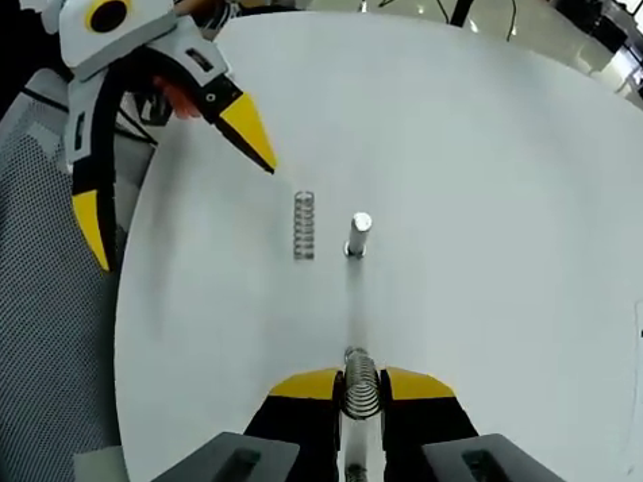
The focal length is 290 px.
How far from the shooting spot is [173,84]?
161 mm

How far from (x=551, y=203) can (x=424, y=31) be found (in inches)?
12.11

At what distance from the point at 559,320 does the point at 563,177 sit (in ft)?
0.550

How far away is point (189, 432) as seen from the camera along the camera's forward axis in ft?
0.568

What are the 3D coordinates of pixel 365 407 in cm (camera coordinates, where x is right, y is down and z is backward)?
(1.5, 6.4, -9.6)

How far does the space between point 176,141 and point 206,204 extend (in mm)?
98

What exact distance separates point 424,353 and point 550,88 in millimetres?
437

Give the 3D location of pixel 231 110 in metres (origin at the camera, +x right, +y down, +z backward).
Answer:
(-0.053, -0.075, -0.147)

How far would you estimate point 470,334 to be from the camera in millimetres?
190

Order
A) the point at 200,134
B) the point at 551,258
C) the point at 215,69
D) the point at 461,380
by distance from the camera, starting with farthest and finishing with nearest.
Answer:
the point at 200,134
the point at 551,258
the point at 461,380
the point at 215,69

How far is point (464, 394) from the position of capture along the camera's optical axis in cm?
17.4

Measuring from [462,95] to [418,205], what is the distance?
171 millimetres

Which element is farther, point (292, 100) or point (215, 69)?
point (292, 100)

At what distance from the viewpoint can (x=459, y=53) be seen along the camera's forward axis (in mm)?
307

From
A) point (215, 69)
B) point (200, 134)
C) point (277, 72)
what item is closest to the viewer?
point (215, 69)

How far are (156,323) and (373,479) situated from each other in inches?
8.35

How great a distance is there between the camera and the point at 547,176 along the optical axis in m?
0.235

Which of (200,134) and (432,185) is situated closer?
(432,185)

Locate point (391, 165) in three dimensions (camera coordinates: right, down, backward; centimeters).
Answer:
(6.1, -6.7, -24.2)

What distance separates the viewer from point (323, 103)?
27.2cm

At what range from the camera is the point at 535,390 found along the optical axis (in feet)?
0.548

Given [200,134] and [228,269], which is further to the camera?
[200,134]

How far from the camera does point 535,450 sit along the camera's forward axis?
0.479 ft
